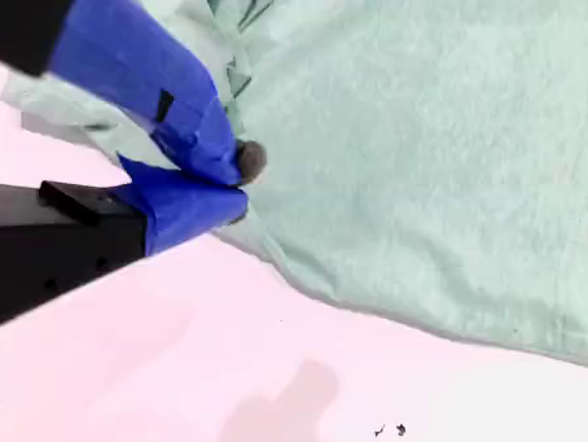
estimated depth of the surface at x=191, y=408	0.179 m
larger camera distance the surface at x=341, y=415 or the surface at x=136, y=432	The surface at x=136, y=432
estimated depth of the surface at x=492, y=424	0.143 m
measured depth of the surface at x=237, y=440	0.170 m
